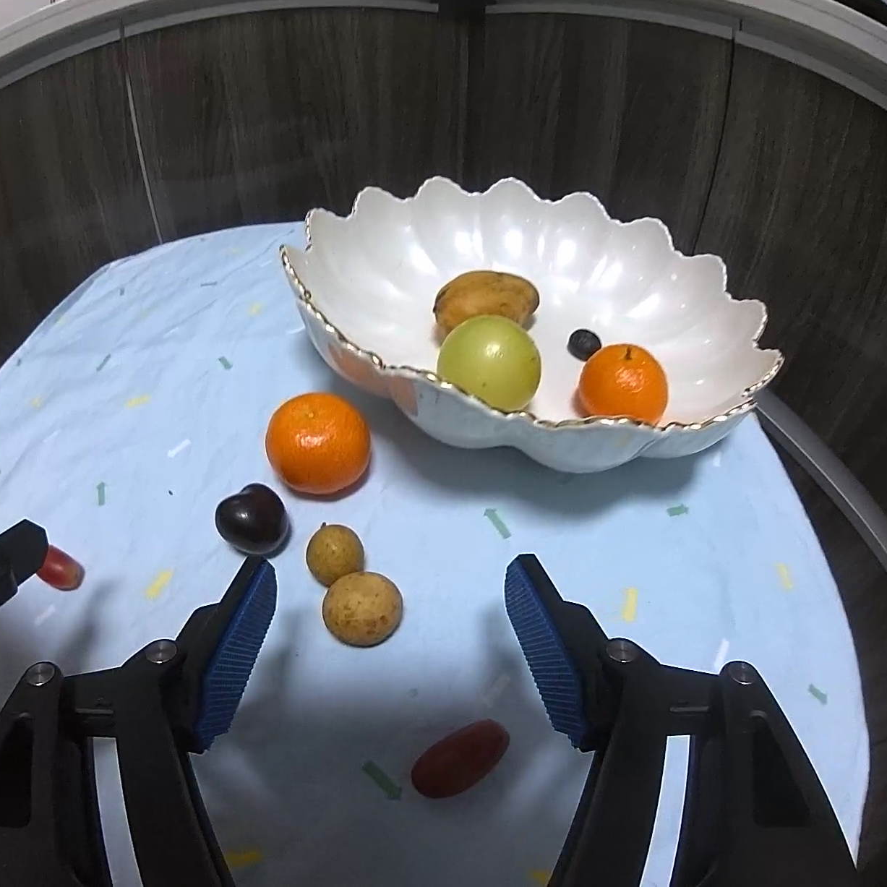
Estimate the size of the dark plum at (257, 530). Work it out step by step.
Physical span ≈ 2.8 cm
Edge pixels: (236, 493), (272, 555)
Span in pixels = √((272 - 236)² + (555 - 493)²) = 72 px
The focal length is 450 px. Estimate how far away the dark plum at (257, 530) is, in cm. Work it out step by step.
Distance = focal length · physical span / span in pixels = 450 · 2.8 / 72 = 17.5 cm
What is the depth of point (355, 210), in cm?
27.9
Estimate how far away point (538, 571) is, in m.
0.11
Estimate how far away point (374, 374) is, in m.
0.17
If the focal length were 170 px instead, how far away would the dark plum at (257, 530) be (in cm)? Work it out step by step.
Distance = focal length · physical span / span in pixels = 170 · 2.8 / 72 = 6.6 cm
